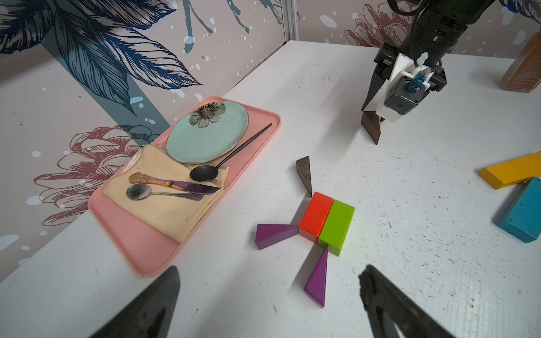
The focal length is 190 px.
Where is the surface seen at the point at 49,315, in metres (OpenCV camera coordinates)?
(-0.329, 0.211, 0.284)

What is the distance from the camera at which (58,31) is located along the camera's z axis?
0.32 m

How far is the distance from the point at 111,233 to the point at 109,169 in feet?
0.53

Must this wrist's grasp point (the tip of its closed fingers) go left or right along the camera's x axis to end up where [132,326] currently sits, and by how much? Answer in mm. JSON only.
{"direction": "left", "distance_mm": 46}

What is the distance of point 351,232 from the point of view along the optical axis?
0.899 ft

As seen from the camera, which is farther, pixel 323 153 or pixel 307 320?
pixel 323 153

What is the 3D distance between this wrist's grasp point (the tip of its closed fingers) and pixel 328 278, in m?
0.19

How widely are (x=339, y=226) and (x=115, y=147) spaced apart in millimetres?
487

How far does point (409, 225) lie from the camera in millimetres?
265

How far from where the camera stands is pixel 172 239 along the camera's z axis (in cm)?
31.7

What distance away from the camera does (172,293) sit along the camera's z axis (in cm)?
8.8

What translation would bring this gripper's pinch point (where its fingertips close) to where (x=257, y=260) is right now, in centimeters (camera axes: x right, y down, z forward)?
(-1.7, 7.9, 18.0)

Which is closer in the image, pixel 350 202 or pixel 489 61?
pixel 350 202

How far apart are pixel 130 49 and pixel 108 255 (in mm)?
380

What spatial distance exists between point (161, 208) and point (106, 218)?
0.389ft

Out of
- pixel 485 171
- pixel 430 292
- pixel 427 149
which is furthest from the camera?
pixel 427 149

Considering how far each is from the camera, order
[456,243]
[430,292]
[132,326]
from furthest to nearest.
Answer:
[456,243]
[430,292]
[132,326]

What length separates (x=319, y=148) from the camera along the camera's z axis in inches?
14.94

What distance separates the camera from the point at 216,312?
0.25 metres

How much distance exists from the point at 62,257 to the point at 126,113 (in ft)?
0.93

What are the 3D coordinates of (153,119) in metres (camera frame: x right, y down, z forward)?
(-0.290, -0.108, 0.473)

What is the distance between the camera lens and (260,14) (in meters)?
0.63

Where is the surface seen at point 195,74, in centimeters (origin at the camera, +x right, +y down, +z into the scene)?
(-20.3, -23.4, 52.6)

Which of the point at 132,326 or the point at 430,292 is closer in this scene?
the point at 132,326

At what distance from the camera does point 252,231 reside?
0.993 ft

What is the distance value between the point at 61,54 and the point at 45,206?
0.27 meters

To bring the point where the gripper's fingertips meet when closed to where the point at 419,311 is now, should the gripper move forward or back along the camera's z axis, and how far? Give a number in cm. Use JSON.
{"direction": "back", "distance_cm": 3.0}
